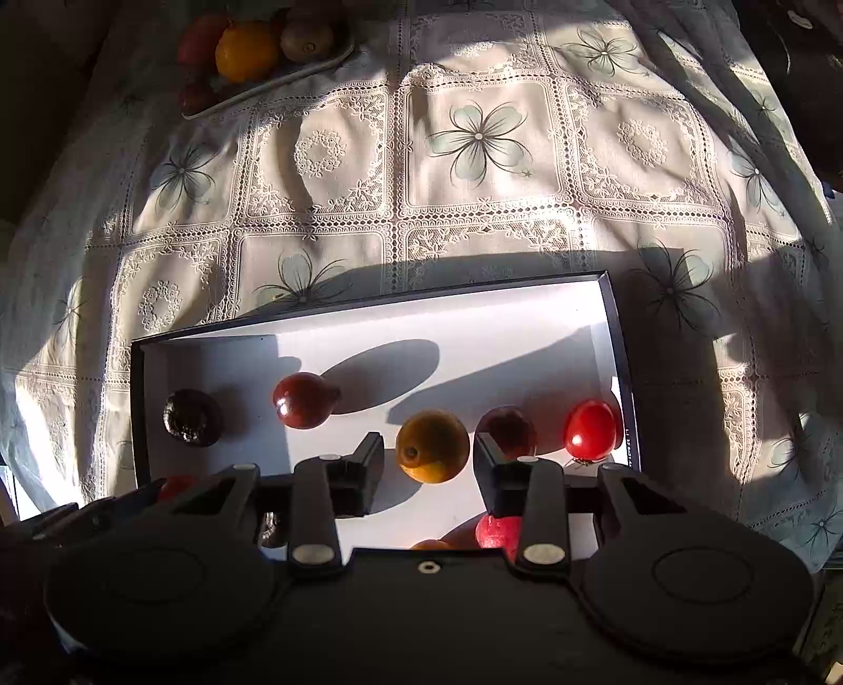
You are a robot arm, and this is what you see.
Question: Reading the image line by line, starting at the top like a page of text, which of the dark red round fruit near (305, 398) or the orange near (247, 53) comes earlier? Answer in JSON.
Answer: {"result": "the orange"}

Question: In OpenGL-style texture coordinates with v = 0 at the bottom of the image, which has the greater v, the orange near (247, 53) or the red tomato near (589, 431)? Answer in JSON.
Answer: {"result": "the orange"}

Question: Cropping steadily from the right border, which object starts losing pixels first: the red tomato near (589, 431) or the orange near (247, 53)? Answer in JSON.
Answer: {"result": "the red tomato"}

Question: With x increasing rightward in the image, would sorting the list [the orange near (247, 53), the red tomato near (589, 431)] by ascending x leave it unchanged? Answer in JSON.
Answer: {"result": "yes"}

